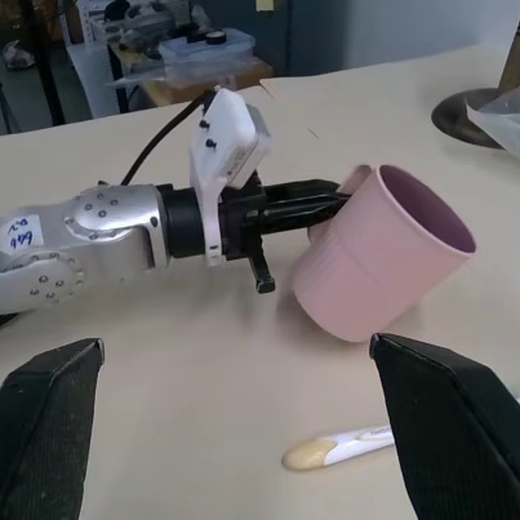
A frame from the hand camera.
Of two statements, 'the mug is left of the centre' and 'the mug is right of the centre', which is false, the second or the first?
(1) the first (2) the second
(1) the first
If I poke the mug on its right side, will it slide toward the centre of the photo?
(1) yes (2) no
(1) yes
